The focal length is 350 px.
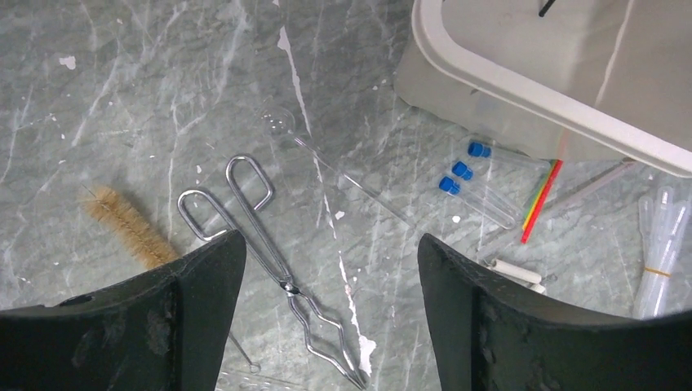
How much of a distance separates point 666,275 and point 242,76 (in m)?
0.476

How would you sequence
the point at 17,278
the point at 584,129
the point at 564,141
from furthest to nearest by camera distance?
the point at 17,278 → the point at 564,141 → the point at 584,129

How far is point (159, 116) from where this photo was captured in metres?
0.299

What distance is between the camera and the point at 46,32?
0.287 metres

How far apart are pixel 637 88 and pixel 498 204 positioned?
0.471 ft

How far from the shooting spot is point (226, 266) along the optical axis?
12.6 centimetres

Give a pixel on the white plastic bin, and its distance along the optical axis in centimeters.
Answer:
(522, 90), 18.9 centimeters

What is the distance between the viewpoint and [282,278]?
1.029 ft

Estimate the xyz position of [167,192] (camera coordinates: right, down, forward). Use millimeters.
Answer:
(-152, -4, 300)

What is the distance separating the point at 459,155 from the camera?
0.338m

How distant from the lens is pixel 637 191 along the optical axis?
0.367 meters

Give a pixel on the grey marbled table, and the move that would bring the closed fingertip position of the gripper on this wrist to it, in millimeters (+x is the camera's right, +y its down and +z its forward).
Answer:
[121,98], offset (-183, -102, 146)

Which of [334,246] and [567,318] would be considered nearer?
[567,318]

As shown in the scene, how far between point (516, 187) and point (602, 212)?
0.333 ft

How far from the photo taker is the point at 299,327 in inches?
12.43

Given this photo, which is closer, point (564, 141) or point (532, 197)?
point (564, 141)

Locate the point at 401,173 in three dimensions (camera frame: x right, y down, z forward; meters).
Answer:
(0.052, -0.022, 0.330)

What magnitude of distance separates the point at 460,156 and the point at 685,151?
0.161 metres

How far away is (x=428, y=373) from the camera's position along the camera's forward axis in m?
0.333

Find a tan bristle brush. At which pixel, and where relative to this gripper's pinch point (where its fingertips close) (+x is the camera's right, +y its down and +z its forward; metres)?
[121, 224], offset (-0.171, 0.004, 0.128)
